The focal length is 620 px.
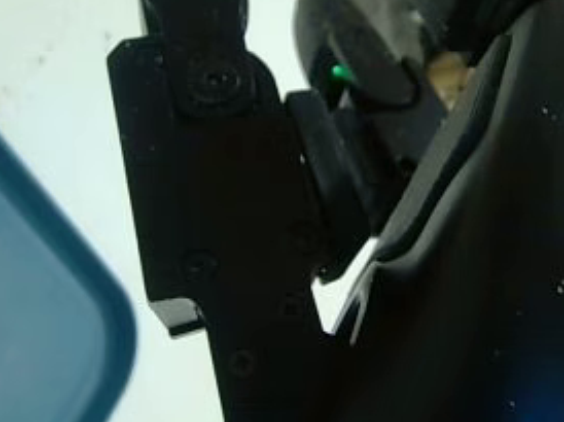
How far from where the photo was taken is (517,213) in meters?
0.059

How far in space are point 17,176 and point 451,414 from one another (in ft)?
0.746

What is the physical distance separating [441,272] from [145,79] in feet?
0.164

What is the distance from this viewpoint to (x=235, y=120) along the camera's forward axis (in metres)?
0.086

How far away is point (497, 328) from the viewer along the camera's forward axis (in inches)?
2.20

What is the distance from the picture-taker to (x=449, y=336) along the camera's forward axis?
2.31 inches

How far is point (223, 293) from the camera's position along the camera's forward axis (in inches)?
3.03

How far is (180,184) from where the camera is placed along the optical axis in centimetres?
8.2

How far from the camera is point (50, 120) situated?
11.01 inches

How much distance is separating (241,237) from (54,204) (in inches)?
7.83

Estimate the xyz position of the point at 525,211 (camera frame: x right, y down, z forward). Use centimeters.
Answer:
(2.4, 0.0, 5.9)

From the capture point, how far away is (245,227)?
0.080 meters

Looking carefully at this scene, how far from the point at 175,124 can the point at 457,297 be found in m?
0.045

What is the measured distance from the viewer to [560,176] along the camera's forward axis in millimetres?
59

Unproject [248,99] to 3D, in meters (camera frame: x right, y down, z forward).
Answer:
(-0.005, -0.016, 0.087)

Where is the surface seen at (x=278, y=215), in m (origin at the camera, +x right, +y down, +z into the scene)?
(0.000, 0.000, 0.082)

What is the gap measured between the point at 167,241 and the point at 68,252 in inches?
8.03
